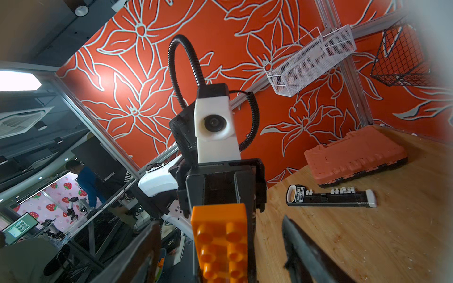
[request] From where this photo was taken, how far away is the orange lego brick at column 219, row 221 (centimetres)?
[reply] 9.2 cm
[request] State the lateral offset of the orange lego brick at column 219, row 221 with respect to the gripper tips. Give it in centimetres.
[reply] left: 0.2 cm
